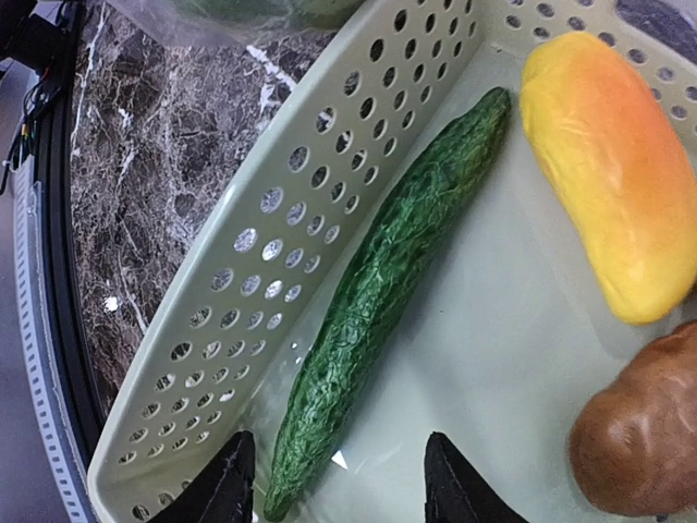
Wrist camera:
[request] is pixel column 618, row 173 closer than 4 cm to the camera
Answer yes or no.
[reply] No
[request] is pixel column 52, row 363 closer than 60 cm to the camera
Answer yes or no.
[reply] Yes
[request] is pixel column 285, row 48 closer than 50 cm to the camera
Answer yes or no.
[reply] Yes
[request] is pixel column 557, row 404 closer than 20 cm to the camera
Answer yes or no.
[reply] Yes
